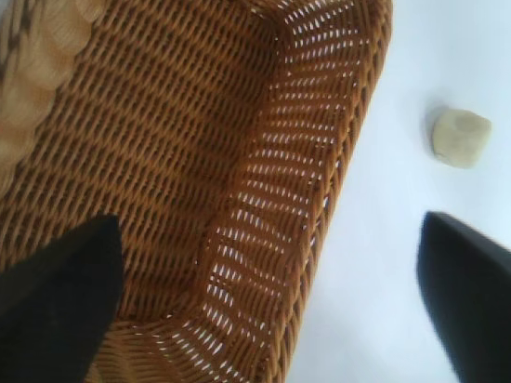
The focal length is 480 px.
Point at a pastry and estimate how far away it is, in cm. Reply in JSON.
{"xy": [461, 135], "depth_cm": 48.0}
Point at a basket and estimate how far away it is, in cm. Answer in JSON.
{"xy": [359, 104], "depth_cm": 29.2}
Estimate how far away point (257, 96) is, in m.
0.345
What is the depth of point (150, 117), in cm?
29.8
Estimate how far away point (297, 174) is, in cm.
29.6
